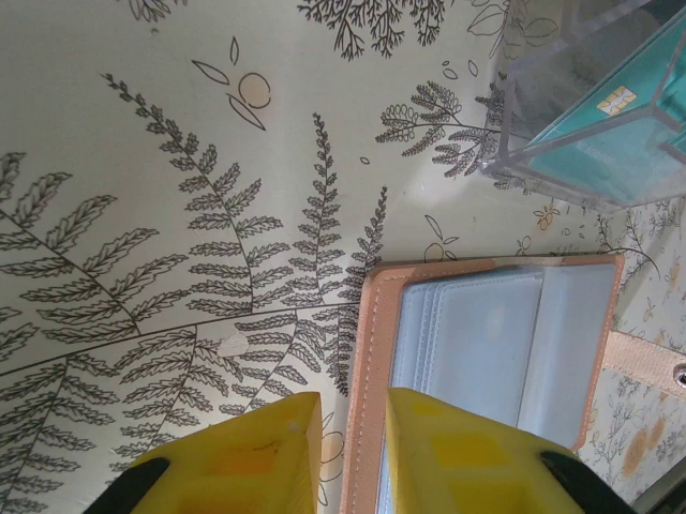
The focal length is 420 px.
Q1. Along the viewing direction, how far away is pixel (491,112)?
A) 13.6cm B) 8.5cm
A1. A) 13.6cm

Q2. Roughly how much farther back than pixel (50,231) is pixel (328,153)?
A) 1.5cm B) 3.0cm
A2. B) 3.0cm

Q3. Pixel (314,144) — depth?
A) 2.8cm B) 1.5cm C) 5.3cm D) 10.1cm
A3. D) 10.1cm

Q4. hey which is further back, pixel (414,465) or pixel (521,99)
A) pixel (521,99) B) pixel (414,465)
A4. A) pixel (521,99)

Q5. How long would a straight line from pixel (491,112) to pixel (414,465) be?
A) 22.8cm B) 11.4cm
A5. B) 11.4cm

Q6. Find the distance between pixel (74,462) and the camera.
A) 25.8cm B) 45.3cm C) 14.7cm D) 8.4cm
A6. D) 8.4cm

